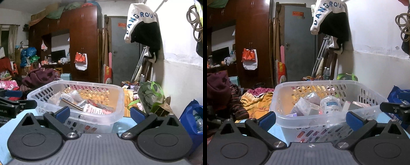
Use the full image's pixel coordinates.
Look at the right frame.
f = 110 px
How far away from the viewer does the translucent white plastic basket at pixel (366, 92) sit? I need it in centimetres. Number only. 31.8
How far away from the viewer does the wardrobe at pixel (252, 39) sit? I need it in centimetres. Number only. 192.3
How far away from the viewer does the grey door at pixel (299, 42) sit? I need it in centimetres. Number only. 249.7
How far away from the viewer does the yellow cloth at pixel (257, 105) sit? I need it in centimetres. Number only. 91.1
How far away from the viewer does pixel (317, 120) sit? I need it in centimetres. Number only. 17.4
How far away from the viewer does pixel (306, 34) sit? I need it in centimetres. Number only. 246.9
